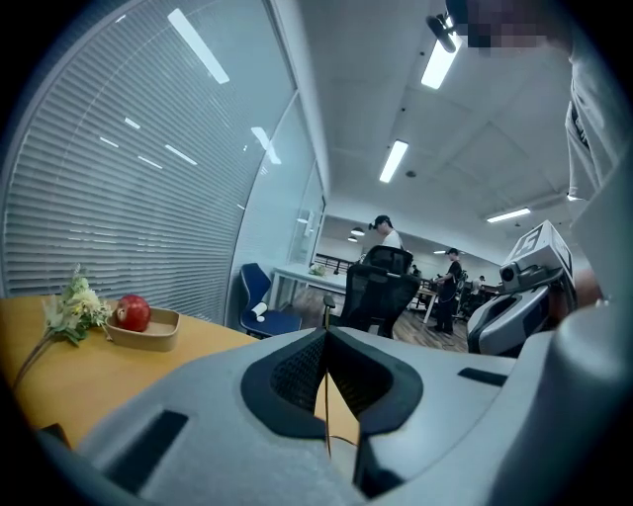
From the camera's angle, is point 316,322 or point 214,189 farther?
point 316,322

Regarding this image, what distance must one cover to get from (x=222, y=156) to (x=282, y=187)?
75.4cm

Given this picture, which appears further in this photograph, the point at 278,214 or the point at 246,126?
the point at 278,214

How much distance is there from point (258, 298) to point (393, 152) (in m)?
2.669

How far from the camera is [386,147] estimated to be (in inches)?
101.67

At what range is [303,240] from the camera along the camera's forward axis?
2.553 metres

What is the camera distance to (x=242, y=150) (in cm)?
71.2

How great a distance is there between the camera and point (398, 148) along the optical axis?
1.827 meters

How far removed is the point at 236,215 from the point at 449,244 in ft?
16.774

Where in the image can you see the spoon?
[326, 396]

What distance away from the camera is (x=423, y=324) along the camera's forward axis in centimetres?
262.8

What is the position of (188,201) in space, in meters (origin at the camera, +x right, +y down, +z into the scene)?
(-0.571, -0.224, 0.503)

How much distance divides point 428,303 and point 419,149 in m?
3.440

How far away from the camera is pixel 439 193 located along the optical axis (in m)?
3.421

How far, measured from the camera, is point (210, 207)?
2.073ft

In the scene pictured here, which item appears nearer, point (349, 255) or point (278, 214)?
point (278, 214)

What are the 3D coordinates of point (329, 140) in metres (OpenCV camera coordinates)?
(0.179, -2.173, 2.493)

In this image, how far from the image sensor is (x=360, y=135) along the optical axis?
249.5cm
